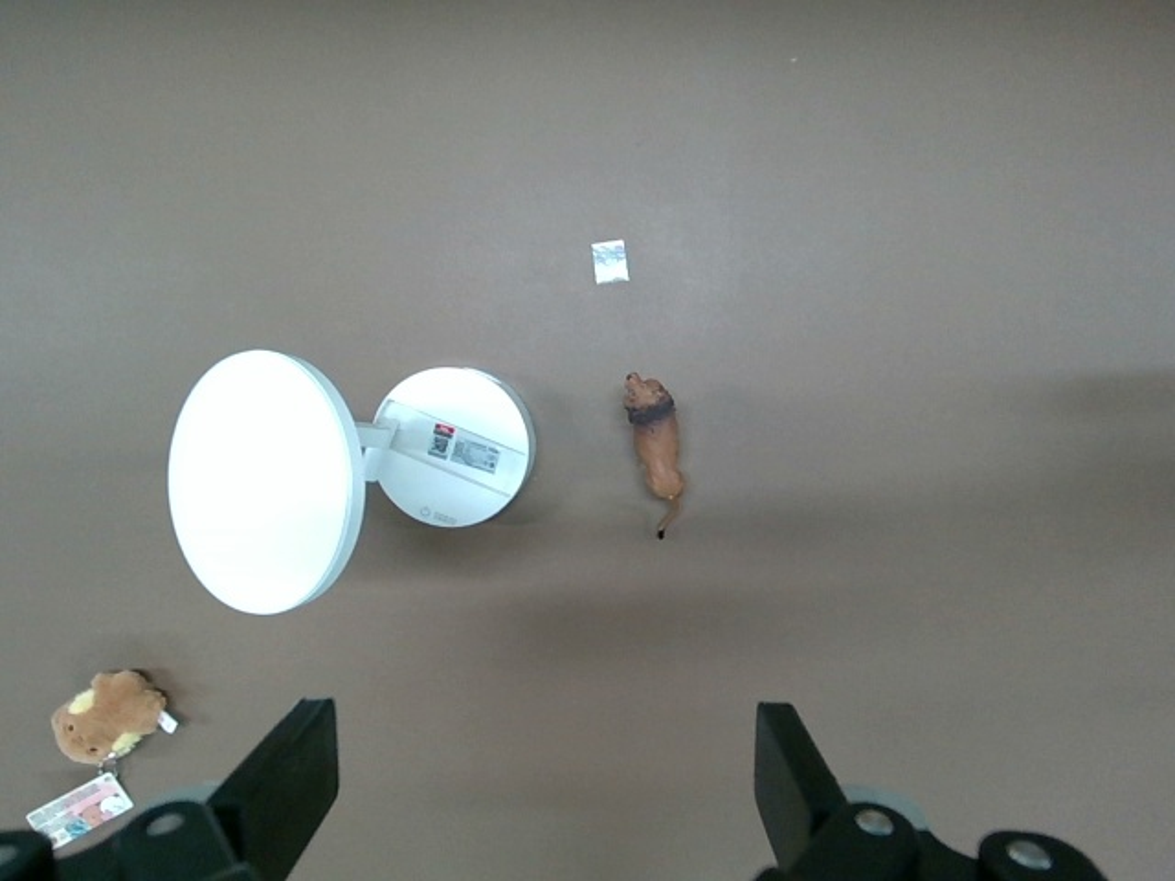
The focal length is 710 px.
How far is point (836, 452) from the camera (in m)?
0.535
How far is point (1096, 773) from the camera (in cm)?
55.0
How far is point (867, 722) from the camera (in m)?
0.556
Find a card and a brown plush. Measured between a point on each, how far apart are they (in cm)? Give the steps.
Card: pixel (78, 804), depth ~ 59.5 cm
Brown plush: pixel (107, 714), depth ~ 55.8 cm
Gap in the image plane ~ 10.2 cm
Depth gap = 59.5 - 55.8 = 3.7 cm
Total distance = sqrt(gap in the image plane**2 + depth gap**2) = sqrt(10.2**2 + 3.7**2) = 10.9 cm
